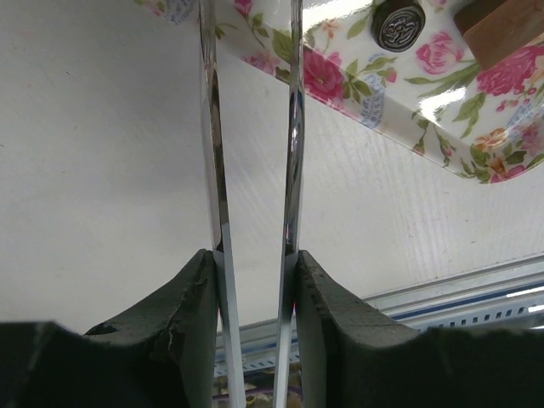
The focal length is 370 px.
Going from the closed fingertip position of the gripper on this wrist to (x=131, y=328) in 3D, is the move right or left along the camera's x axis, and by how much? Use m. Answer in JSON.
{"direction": "left", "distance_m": 0.021}

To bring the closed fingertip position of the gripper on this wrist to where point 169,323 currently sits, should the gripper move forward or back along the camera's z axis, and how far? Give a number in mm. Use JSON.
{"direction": "back", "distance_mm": 76}

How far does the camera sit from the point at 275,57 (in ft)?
0.44

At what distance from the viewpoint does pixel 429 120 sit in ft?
0.57

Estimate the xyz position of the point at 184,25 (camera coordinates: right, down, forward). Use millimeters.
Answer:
(-32, -65, 135)

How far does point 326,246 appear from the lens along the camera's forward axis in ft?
0.81

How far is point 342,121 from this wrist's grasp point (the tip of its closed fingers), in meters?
0.07

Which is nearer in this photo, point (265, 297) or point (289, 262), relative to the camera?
point (289, 262)

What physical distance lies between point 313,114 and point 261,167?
0.129 feet

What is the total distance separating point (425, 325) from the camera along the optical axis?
1.160 feet

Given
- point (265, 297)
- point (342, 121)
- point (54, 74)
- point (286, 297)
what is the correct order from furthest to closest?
point (265, 297) → point (342, 121) → point (54, 74) → point (286, 297)

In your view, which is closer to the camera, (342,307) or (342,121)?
(342,307)

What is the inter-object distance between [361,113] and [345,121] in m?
0.02

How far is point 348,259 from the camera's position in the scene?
264 mm

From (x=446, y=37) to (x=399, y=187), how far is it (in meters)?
0.09

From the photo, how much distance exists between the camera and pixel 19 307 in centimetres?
27.9

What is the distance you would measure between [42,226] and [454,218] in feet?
0.83

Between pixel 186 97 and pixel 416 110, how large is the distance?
104mm

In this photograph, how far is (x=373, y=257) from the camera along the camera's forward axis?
0.867 ft

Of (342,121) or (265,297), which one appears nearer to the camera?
(342,121)

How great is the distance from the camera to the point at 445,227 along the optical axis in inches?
9.60

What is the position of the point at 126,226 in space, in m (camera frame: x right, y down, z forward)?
(-0.087, 0.013, 0.217)

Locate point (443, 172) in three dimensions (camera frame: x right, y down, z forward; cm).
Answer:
(9.4, -1.7, 20.6)

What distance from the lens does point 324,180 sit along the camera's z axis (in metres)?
0.20

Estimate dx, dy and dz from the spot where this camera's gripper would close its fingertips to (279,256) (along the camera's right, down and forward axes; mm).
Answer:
(10, 16, 104)

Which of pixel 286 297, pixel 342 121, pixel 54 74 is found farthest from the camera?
pixel 342 121

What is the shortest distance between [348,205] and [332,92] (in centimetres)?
8.9
